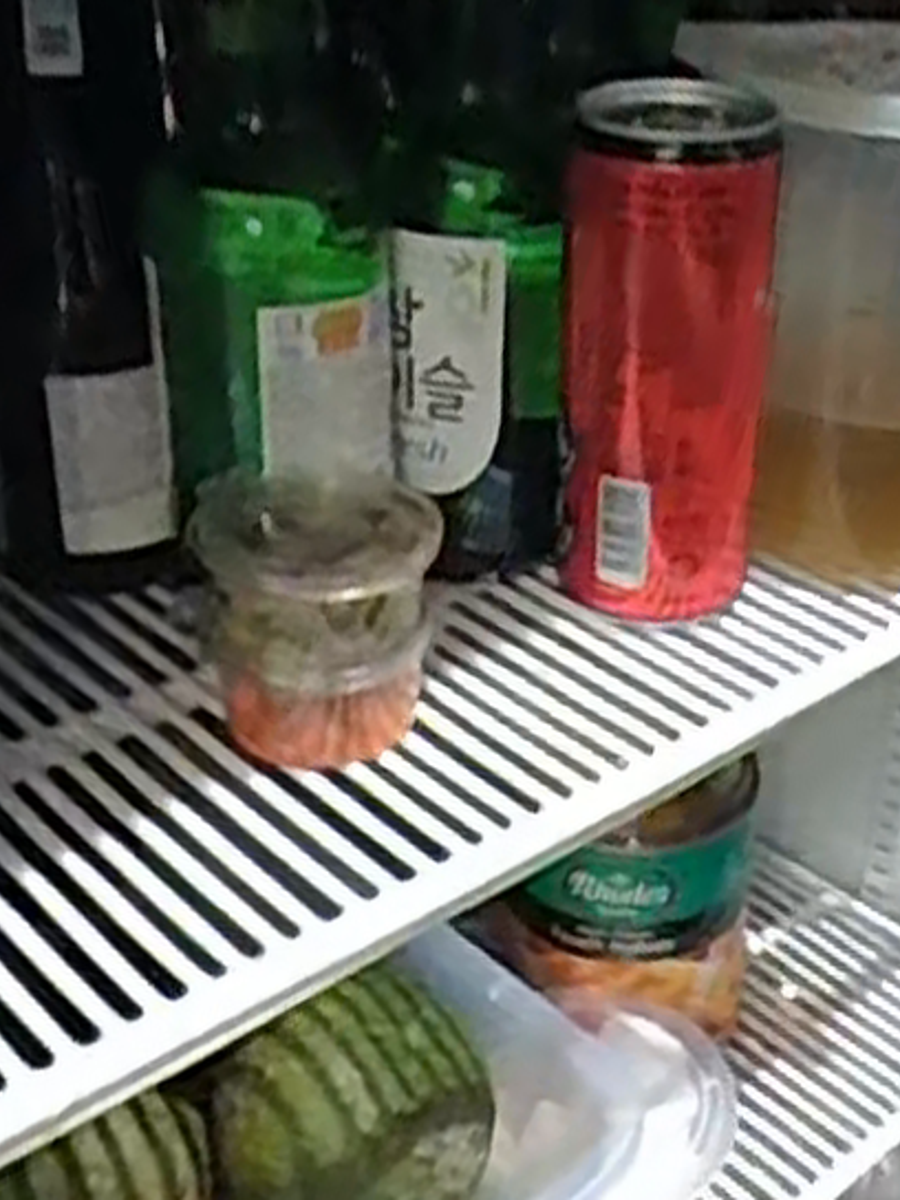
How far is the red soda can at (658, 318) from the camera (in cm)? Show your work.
Opposite edges: (675, 76), (661, 622)
Physical span ≈ 15.4 cm
Span in the image = sqrt((675 - 661)^2 + (622 - 76)^2) = 546 px
Focal length ≈ 1700 px
Distance = focal length * physical span / span in the image = 1700 * 15.4 / 546 = 47.9 cm
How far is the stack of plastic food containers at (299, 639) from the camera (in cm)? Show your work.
Opposite edges: (313, 472), (313, 771)
Physical span ≈ 7.7 cm
Span in the image = 771 - 472 = 299 px
Distance = focal length * physical span / span in the image = 1700 * 7.7 / 299 = 43.8 cm
